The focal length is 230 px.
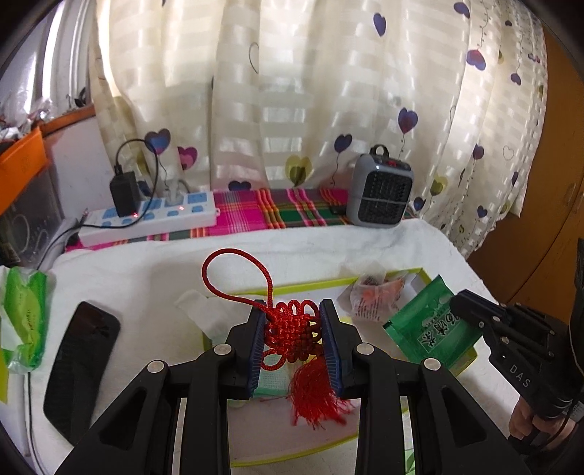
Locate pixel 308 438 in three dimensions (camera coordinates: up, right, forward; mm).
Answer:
(-159, 15, 138)

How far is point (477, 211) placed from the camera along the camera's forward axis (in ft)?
2.128

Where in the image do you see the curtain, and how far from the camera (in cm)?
(292, 91), 32.6 cm

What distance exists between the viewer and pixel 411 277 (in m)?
0.278

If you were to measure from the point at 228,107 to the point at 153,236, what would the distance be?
23.5cm

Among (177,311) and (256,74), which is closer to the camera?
(177,311)

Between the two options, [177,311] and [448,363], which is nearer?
[448,363]

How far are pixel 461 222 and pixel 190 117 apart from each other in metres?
0.990

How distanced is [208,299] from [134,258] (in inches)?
6.16

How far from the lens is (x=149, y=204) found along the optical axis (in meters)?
0.326

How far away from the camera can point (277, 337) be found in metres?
0.104

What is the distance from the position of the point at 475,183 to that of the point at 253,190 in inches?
32.14

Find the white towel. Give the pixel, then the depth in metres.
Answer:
[146, 278], 0.233 metres

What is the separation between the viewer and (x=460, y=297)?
14.8 centimetres

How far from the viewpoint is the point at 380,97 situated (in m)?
0.352

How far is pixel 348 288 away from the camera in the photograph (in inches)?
9.50

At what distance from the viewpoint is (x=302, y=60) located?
0.300 metres

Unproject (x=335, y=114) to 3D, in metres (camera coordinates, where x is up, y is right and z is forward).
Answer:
(0.247, 0.083, 0.357)

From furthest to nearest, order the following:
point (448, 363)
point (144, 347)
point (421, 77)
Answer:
point (421, 77)
point (144, 347)
point (448, 363)
